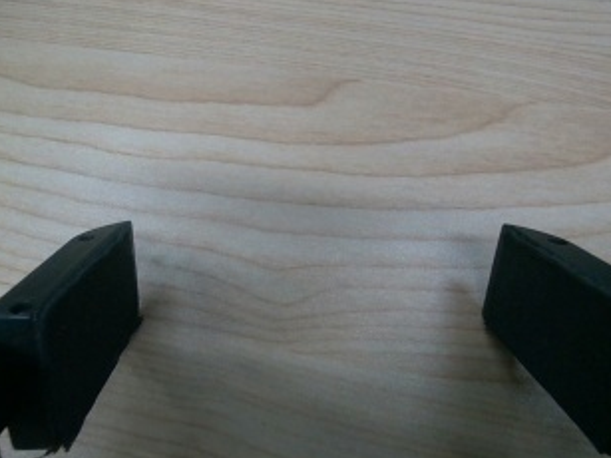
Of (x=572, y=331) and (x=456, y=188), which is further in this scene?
(x=456, y=188)

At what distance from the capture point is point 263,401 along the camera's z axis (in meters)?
0.092

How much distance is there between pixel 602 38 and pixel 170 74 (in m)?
0.144

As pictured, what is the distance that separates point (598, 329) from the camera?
68 mm

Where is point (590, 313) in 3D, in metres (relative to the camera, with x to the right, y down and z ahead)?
(0.043, 0.013, 0.069)

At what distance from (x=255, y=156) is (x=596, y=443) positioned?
9.4cm

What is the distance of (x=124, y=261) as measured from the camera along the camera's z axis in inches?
3.15

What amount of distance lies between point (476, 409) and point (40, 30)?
6.76 inches

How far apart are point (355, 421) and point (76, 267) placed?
6.4 cm

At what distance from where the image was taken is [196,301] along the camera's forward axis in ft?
0.331

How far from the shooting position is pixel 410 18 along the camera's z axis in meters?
0.153

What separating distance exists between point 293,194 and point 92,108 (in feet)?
0.222

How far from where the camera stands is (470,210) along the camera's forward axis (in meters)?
0.118

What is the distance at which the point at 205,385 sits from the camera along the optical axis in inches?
3.65

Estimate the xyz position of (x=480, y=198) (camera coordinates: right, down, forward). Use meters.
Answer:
(0.047, -0.008, 0.120)

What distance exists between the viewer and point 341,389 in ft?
0.310

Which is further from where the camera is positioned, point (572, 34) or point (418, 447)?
point (572, 34)

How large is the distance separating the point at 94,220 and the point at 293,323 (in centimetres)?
5.8

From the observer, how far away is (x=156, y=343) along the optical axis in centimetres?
9.6

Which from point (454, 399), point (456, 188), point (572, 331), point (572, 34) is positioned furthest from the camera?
point (572, 34)

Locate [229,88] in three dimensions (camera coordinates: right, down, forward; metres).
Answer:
(-0.024, -0.044, 0.133)

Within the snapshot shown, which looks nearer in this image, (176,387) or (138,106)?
(176,387)

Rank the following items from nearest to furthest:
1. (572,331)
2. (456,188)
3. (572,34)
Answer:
(572,331) < (456,188) < (572,34)
